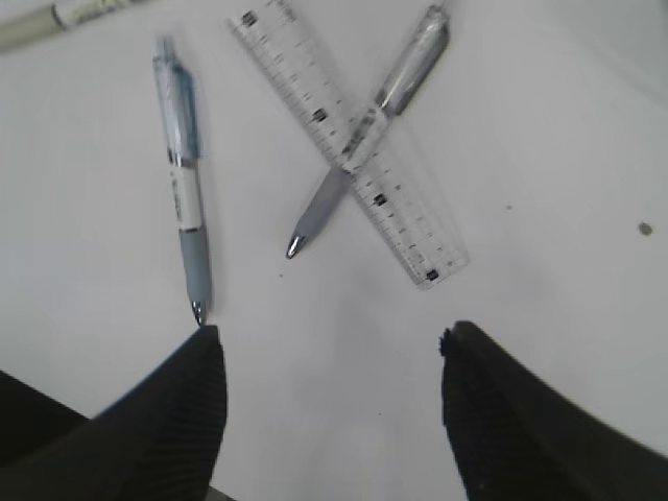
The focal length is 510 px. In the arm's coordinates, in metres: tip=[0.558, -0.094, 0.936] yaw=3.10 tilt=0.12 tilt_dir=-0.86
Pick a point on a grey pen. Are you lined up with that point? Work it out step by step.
Grey pen: at (367, 122)
Where the gripper would land: (348, 189)
Gap right in the picture ~ 0.009 m
Gap up in the picture ~ 0.032 m
Picture right, in the arm's axes = (cos(yaw), sin(yaw)) = (cos(3.10), sin(3.10)) = (-0.999, 0.042)
Picture up, in the arm's axes = (-sin(yaw), cos(yaw)) = (-0.042, -0.999)
Move = gap right * picture right + gap up * picture up = 0.009 * (-0.999, 0.042) + 0.032 * (-0.042, -0.999) = (-0.010, -0.032) m
Goal = tip + move = (0.558, -0.094) + (-0.010, -0.032) = (0.548, -0.126) m
Distance to move = sqrt((-0.010)**2 + (-0.032)**2) = 0.034 m
Lined up (within 0.02 m)? 0.034 >= 0.02, so no
